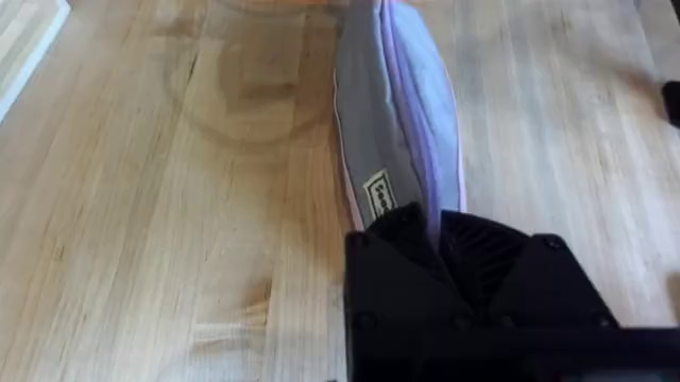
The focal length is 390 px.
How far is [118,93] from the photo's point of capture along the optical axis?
321mm

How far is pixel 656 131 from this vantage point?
323 mm

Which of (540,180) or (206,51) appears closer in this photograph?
(540,180)

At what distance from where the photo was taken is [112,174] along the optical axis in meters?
0.291

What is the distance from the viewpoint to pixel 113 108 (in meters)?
0.315

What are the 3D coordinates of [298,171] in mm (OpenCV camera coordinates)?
(-30, -18, 297)

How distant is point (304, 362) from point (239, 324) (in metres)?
0.049

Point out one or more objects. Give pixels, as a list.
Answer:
- bag (398, 106)

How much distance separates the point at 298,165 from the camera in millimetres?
300

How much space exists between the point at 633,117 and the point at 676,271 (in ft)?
0.431

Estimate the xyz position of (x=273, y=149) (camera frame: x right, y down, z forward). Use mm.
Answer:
(-50, -36, 305)

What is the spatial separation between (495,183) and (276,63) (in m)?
0.209

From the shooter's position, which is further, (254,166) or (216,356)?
(254,166)

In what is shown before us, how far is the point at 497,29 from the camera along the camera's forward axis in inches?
14.34

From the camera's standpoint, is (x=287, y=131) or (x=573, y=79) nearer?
(x=287, y=131)

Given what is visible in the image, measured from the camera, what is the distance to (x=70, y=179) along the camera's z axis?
289mm

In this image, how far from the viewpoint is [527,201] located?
0.294 metres

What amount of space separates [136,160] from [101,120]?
50 mm
